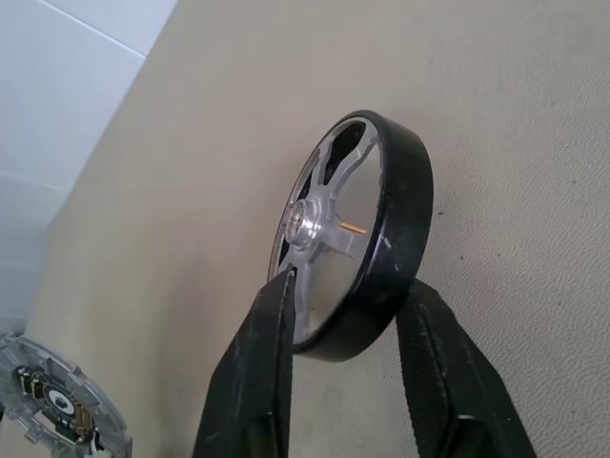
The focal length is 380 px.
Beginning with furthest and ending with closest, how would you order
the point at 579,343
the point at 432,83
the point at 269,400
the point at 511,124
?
the point at 432,83 > the point at 511,124 > the point at 579,343 > the point at 269,400

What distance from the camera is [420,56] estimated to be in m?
0.154

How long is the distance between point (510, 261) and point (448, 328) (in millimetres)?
41

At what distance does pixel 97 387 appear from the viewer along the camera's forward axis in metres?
0.153

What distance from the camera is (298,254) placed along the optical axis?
125mm

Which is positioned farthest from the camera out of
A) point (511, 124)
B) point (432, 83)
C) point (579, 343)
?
point (432, 83)

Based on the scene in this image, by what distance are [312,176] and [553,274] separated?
7.7 centimetres

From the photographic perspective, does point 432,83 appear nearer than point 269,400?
No

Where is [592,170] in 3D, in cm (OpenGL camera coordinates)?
(7.4, 1.5, -9.5)

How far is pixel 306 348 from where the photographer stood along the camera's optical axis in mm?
92

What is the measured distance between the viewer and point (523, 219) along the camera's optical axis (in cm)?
10.3

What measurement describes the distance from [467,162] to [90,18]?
0.556m

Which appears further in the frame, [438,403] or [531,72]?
[531,72]

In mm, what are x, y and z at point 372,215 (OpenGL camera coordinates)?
(18, 3, -92)

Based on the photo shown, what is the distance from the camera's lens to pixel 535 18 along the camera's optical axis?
0.396ft

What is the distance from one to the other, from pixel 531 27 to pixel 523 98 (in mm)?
27

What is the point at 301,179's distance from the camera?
5.48 inches

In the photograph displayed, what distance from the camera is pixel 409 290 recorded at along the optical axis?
0.281ft

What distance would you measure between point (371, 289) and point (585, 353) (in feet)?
0.173

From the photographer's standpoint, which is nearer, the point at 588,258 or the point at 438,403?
the point at 438,403

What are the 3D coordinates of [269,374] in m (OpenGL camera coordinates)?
(-0.005, -0.026, -0.066)

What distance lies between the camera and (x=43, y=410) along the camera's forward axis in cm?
18.1
